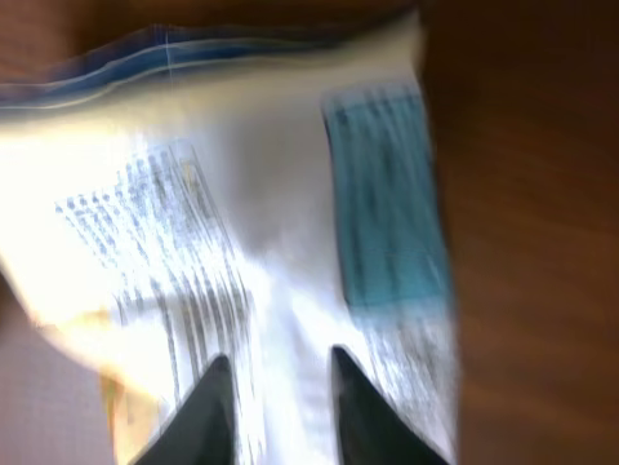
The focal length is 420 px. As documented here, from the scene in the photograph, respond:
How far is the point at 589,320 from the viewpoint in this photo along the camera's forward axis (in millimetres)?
166

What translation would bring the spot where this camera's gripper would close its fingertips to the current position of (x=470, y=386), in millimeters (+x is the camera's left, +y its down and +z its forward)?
(-71, 25, 72)

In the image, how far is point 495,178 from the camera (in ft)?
0.483

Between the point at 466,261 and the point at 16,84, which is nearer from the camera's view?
the point at 16,84

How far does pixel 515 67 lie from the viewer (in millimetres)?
139

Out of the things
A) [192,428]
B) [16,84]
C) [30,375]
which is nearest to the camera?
[192,428]

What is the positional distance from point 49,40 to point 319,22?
0.082 meters

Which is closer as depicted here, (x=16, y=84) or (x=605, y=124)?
(x=16, y=84)

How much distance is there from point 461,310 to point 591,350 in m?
0.056

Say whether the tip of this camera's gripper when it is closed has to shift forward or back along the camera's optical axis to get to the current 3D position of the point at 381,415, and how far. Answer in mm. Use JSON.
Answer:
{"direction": "back", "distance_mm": 29}

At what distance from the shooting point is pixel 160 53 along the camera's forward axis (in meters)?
0.123

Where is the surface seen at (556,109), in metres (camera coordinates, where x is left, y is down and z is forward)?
(-0.080, -0.040, 0.144)

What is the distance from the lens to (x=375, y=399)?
69 mm

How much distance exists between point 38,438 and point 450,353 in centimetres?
16.0

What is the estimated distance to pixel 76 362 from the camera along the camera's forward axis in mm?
145

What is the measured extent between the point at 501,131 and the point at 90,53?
133 millimetres

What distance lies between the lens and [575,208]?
0.154 metres

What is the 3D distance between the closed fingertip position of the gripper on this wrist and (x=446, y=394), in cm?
9.7

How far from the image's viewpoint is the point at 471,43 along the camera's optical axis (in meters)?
0.135

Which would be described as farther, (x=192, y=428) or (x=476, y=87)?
(x=476, y=87)

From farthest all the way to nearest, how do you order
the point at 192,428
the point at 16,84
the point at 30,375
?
the point at 30,375 > the point at 16,84 > the point at 192,428

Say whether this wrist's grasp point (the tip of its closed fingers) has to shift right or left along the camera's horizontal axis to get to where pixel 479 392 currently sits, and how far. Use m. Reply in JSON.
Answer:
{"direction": "right", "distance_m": 0.075}

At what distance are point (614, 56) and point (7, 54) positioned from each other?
190 mm

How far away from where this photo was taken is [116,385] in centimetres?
14.0

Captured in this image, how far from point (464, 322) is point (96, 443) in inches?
5.81

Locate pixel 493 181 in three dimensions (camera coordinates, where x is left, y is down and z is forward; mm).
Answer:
(-61, -17, 147)

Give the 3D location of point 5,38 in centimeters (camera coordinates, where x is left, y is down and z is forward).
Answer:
(9.1, -5.9, 11.6)
